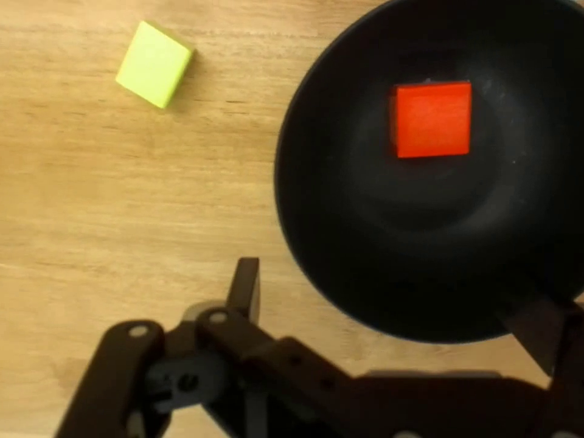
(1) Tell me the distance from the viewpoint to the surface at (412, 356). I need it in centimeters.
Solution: 31.3
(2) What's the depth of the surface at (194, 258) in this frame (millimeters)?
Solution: 296
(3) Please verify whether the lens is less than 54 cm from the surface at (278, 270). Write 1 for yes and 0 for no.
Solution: 1
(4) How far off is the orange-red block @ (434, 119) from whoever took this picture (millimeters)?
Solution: 231
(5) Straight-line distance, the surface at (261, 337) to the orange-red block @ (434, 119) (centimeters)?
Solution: 17.0
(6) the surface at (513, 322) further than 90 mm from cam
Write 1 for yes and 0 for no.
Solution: 1
